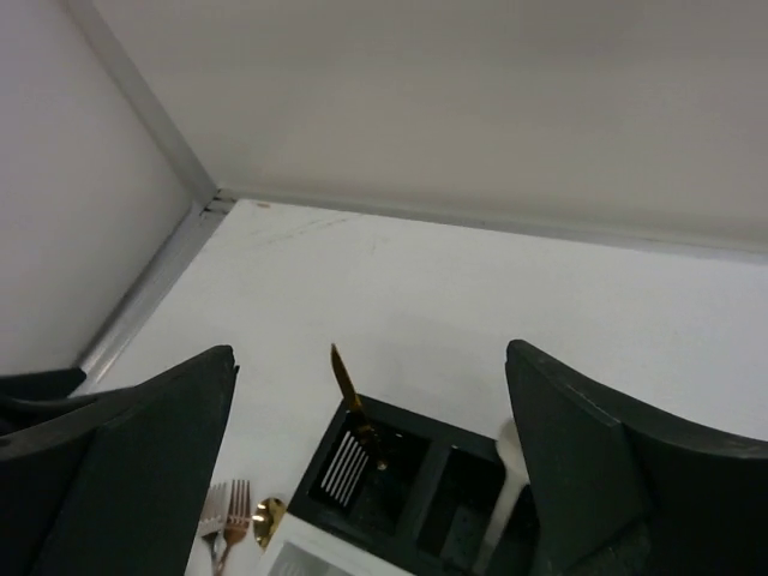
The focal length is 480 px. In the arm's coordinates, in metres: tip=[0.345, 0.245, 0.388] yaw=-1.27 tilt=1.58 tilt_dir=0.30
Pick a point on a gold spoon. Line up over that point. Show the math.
Gold spoon: at (270, 510)
Where the gripper would land: (473, 571)
Error right in the picture ≈ -0.192 m
Error up in the picture ≈ 0.059 m
Picture right, in the arm's axes = (cos(yaw), sin(yaw)) = (cos(-1.27), sin(-1.27)) = (0.296, -0.955)
Picture up, in the arm's axes = (-sin(yaw), cos(yaw)) = (0.955, 0.296)
Move = error right × picture right + error up × picture up = -0.192 × (0.296, -0.955) + 0.059 × (0.955, 0.296) = (0.000, 0.201) m
Target = tip + move = (0.345, 0.245) + (0.000, 0.201) = (0.345, 0.446) m
Length of the move = √(0.000² + 0.201²) = 0.201 m
Already lined up (within 0.02 m)? 0.201 ≥ 0.02, so no
